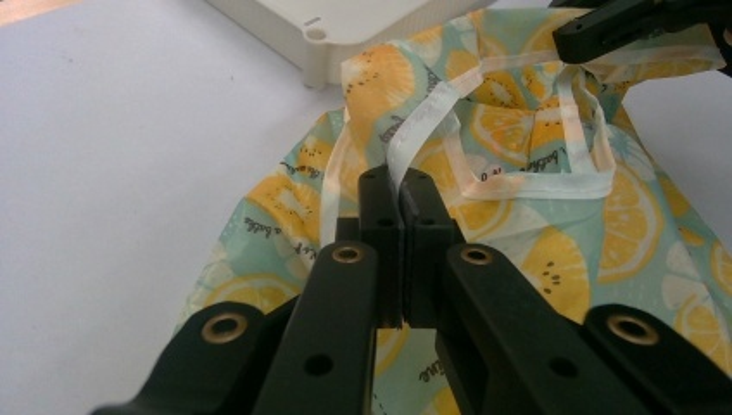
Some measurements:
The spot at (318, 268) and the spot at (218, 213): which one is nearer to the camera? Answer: The spot at (318, 268).
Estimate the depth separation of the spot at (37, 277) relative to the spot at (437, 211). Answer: Approx. 79 millimeters.
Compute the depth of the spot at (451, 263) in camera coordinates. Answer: Approx. 75 millimeters.
